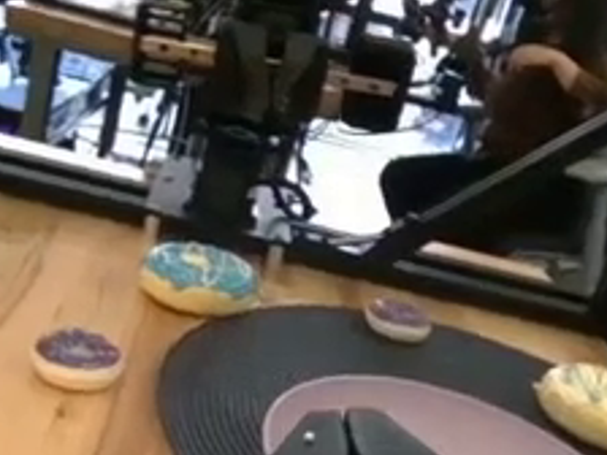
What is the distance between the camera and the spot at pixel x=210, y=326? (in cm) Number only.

58.5

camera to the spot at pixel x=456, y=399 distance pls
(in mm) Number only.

522

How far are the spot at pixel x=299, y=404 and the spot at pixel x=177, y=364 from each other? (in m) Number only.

0.092

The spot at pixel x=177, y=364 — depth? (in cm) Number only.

52.0

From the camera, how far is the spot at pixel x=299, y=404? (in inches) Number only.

18.3

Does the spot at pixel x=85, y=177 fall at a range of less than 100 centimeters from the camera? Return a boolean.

true

